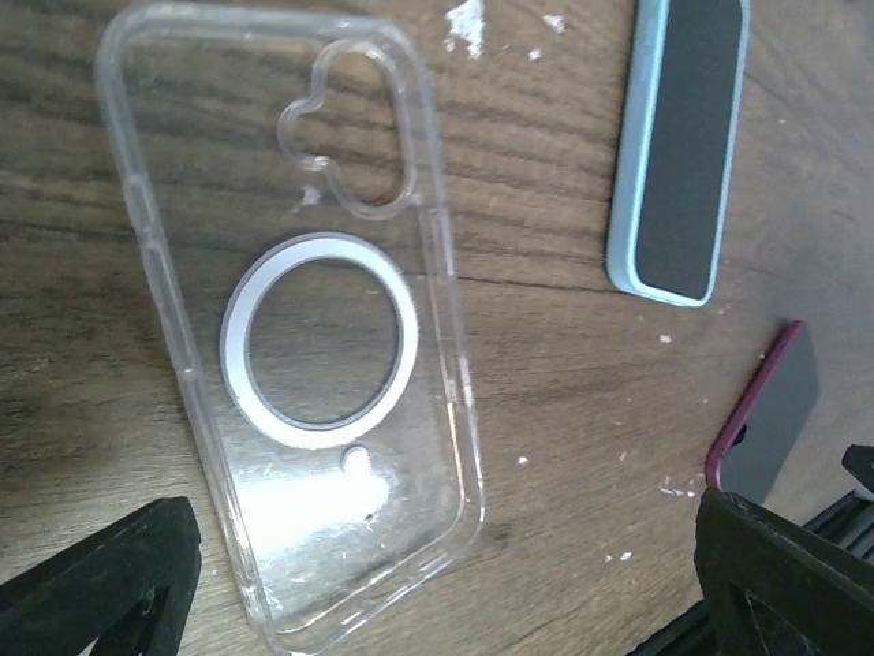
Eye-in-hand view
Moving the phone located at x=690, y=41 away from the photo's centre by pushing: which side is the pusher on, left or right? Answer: left
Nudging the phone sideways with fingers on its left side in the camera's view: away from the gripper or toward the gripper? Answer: away from the gripper
